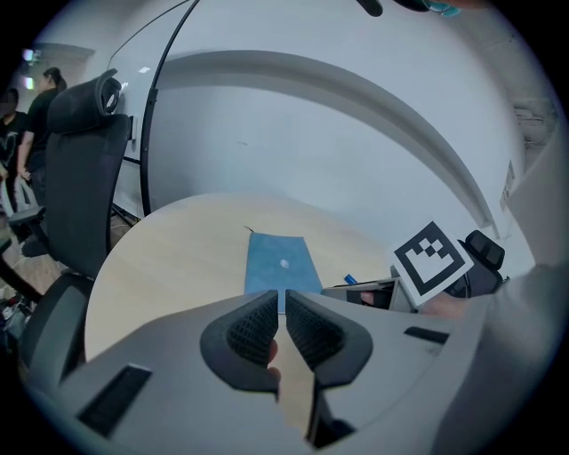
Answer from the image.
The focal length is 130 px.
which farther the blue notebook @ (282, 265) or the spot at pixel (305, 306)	the blue notebook @ (282, 265)
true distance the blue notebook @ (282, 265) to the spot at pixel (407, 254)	224 mm
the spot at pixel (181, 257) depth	223 mm
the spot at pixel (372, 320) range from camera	52 mm
